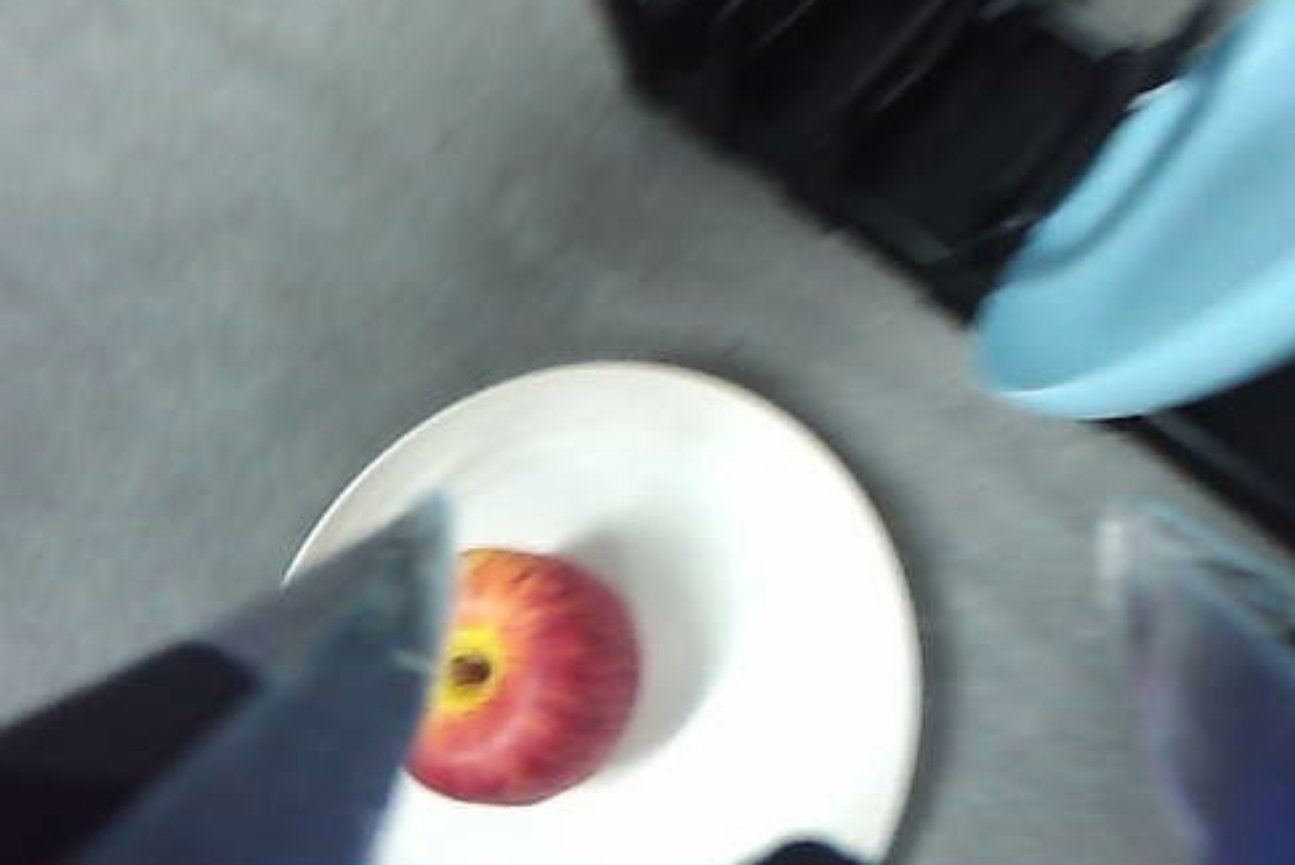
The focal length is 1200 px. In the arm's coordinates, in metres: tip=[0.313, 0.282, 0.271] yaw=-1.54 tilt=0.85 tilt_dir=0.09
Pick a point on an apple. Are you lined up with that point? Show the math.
Apple: pixel (530, 677)
Going straight down, the gripper lands at: (830, 772)
Offset right in the image ~ -0.077 m
Offset up in the image ~ 0.018 m
Image right, in the arm's axes = (cos(yaw), sin(yaw)) = (cos(-1.54), sin(-1.54)) = (0.031, -1.000)
Image up, in the arm's axes = (-sin(yaw), cos(yaw)) = (1.000, 0.031)
Move = offset right * image right + offset up * image up = -0.077 * (0.031, -1.000) + 0.018 * (1.000, 0.031) = (0.016, 0.078) m
New position = tip + move = (0.313, 0.282) + (0.016, 0.078) = (0.329, 0.360) m
Length of the move = sqrt(0.016**2 + 0.078**2) = 0.080 m
Lined up (within 0.02 m)? 0.080 >= 0.02, so no
